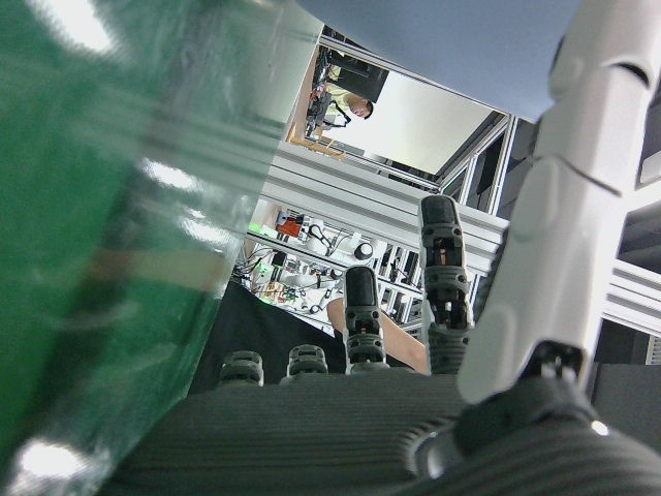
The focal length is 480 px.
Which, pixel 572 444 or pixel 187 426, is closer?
pixel 572 444

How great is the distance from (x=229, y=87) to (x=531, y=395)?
131mm

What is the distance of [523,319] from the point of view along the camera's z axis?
69mm

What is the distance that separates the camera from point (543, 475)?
0.06m

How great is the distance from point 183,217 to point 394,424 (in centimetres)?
9.4

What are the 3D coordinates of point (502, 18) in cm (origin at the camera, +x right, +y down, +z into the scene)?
(6.1, -8.3, 17.1)

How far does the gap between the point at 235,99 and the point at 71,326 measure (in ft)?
0.34

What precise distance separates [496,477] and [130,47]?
89 mm

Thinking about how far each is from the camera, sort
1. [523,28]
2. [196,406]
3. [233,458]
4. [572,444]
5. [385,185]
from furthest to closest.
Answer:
[385,185] → [523,28] → [196,406] → [233,458] → [572,444]

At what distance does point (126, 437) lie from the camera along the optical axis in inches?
6.22

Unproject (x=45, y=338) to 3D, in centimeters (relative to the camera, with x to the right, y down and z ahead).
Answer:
(-5.1, 1.5, 8.4)

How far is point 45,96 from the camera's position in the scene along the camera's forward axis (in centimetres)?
6.4

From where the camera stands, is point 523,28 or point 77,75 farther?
point 523,28

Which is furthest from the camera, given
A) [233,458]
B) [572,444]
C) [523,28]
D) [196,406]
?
[523,28]

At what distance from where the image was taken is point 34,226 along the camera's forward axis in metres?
0.07

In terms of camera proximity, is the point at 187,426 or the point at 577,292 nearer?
the point at 577,292

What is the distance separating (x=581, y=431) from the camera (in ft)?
0.21

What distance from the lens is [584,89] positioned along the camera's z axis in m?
0.10

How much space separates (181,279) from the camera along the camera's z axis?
0.565 feet

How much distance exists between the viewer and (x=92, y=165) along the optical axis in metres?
0.08

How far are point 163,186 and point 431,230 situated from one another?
130mm

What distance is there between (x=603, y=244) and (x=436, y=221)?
0.15 metres

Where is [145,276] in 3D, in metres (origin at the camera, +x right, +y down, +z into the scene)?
(-0.050, 0.007, 0.129)
